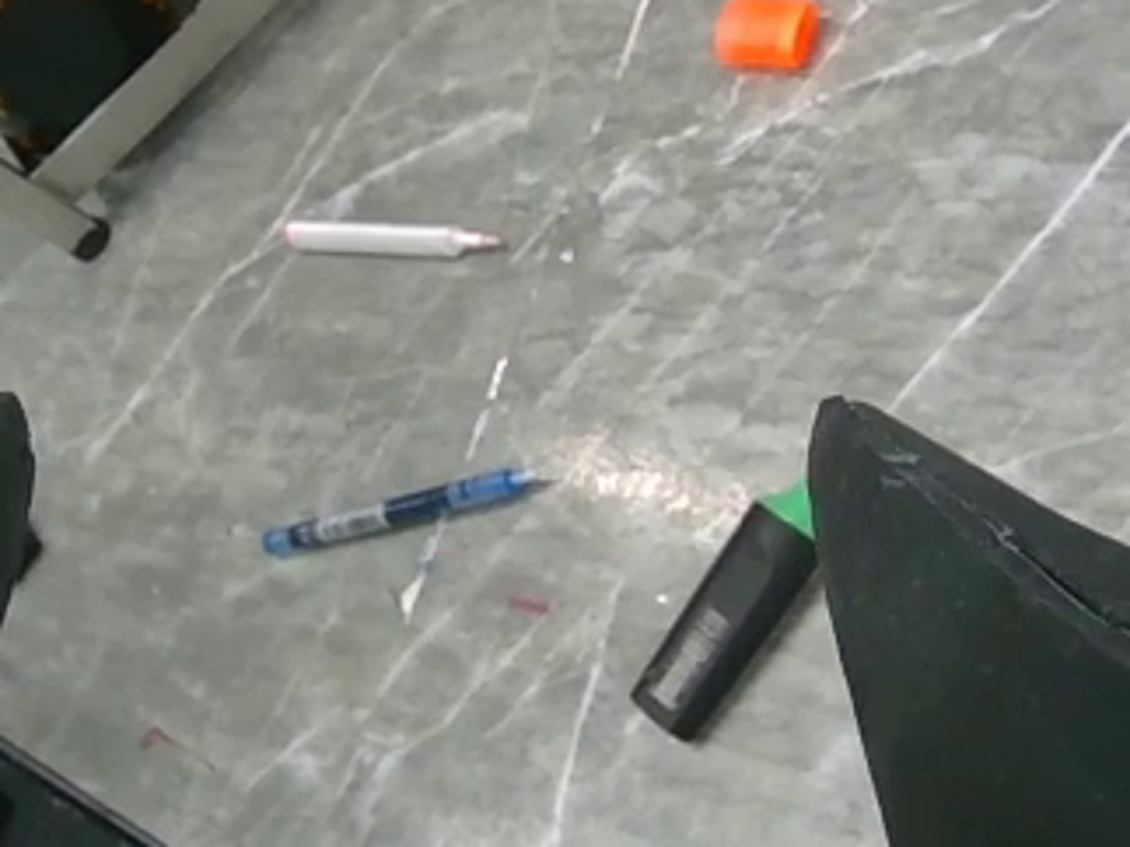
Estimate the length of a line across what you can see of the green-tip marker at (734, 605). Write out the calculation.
True span ≈ 2.7 cm
Endpoints: (700, 582), (776, 633)
Span in the image = √((776 - 700)² + (633 - 582)²) = 92 px
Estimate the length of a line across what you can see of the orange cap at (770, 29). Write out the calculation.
True span ≈ 3.5 cm
Endpoints: (718, 29), (816, 29)
Span in the image = 816 - 718 = 98 px
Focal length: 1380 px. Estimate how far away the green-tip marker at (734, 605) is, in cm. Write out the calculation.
Distance = focal length · true span / span in the image = 1380 · 2.7 / 92 = 40.5 cm
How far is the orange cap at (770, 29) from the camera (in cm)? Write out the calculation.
Distance = focal length · true span / span in the image = 1380 · 3.5 / 98 = 49.3 cm
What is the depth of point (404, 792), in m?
0.46
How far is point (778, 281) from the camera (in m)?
0.47
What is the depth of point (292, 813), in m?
0.48
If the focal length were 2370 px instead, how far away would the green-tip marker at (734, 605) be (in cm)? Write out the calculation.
Distance = focal length · true span / span in the image = 2370 · 2.7 / 92 = 69.6 cm
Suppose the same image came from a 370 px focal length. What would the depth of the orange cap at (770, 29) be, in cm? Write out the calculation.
Distance = focal length · true span / span in the image = 370 · 3.5 / 98 = 13.2 cm
